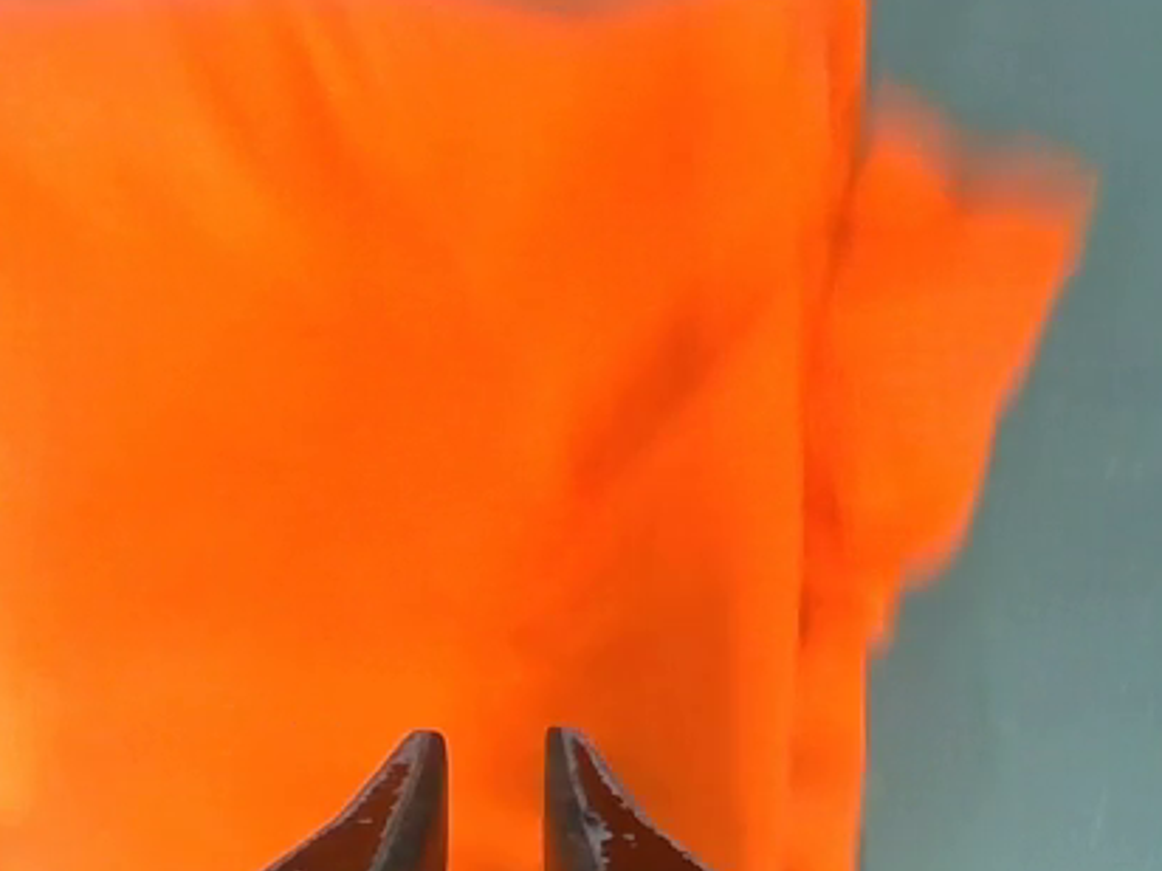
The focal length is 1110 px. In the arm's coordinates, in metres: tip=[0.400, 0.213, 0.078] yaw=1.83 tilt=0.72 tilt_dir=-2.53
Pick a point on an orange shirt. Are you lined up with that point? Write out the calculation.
Orange shirt: pixel (198, 367)
Spot straight below the gripper: (576, 665)
Offset right in the picture ≈ -0.067 m
Offset up in the picture ≈ 0.051 m
Picture right, in the arm's axes = (cos(yaw), sin(yaw)) = (cos(1.83), sin(1.83)) = (-0.256, 0.967)
Picture up, in the arm's axes = (-sin(yaw), cos(yaw)) = (-0.967, -0.256)
Move = offset right × picture right + offset up × picture up = -0.067 × (-0.256, 0.967) + 0.051 × (-0.967, -0.256) = (-0.032, -0.078) m
New position = tip + move = (0.400, 0.213) + (-0.032, -0.078) = (0.368, 0.135) m
Distance to move = √((-0.032)² + (-0.078)²) = 0.084 m
Lined up (within 0.02 m)? 0.084 ≥ 0.02, so no
